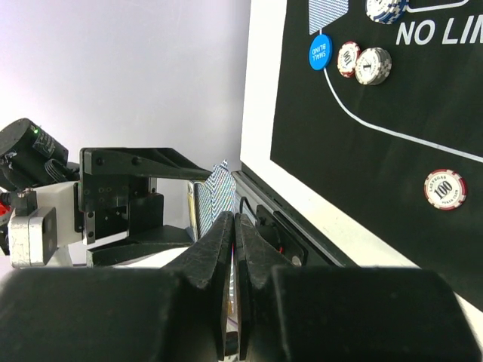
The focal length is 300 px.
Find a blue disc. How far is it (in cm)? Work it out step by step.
Pixel: (321, 48)
Edge pixels: (320, 35), (320, 69)
Span in pixels = 69 - 35 = 34 px
Physical span ≈ 5.0 cm
Distance = focal length · physical span / span in pixels = 300 · 5.0 / 34 = 44.1 cm
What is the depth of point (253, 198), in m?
0.727
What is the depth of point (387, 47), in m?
0.335
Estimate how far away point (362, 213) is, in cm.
39.6
